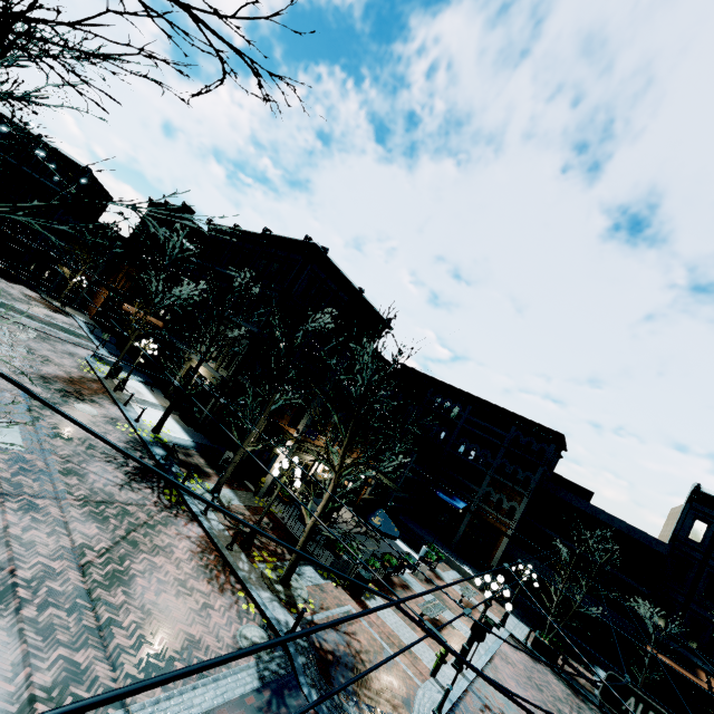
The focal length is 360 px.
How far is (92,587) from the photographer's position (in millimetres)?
8227

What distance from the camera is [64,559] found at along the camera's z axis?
8.52 meters

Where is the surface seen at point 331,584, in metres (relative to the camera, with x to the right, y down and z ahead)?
(-0.99, 8.97, 14.11)

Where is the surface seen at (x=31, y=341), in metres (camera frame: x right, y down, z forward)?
(-19.76, -0.91, 21.69)

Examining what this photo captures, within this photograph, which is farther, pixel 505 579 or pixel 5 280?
pixel 5 280

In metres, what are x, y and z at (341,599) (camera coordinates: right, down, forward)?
(-0.57, 9.13, 13.44)

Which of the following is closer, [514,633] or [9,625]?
[9,625]

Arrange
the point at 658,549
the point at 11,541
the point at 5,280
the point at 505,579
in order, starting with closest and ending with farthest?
the point at 11,541, the point at 658,549, the point at 505,579, the point at 5,280

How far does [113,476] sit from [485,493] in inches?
1002

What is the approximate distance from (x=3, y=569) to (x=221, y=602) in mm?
5035

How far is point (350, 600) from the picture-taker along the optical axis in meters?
13.7

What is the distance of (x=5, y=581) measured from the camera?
725cm

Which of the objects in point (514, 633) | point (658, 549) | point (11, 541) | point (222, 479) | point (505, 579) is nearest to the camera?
point (11, 541)

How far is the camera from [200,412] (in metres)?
23.2

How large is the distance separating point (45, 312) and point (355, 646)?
35.1 metres

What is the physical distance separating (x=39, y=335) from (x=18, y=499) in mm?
19496

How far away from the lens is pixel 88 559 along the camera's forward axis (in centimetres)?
891

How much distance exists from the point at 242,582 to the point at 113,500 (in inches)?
197

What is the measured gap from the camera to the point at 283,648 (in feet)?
31.8

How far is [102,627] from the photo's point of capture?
7.48m

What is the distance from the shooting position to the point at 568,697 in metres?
16.5

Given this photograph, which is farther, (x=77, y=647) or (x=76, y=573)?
(x=76, y=573)

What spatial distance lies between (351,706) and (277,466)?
720 centimetres
